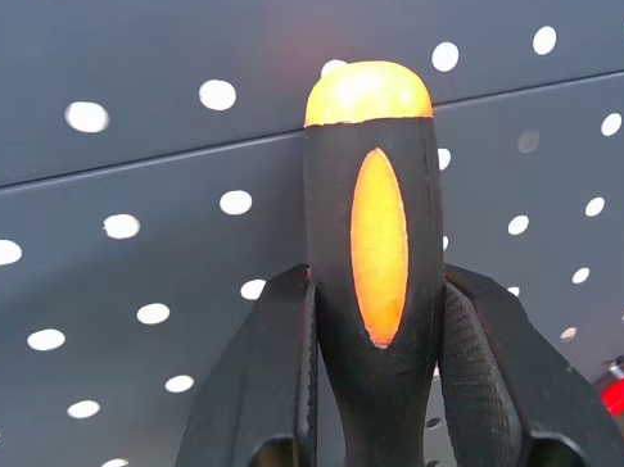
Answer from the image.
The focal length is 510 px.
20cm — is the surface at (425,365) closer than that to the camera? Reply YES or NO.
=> YES
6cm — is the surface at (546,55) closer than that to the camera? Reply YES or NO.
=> NO
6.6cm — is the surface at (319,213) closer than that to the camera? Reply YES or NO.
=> NO
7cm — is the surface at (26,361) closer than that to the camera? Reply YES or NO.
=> NO
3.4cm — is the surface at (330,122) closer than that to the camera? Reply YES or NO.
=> NO
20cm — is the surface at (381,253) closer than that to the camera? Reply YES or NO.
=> YES
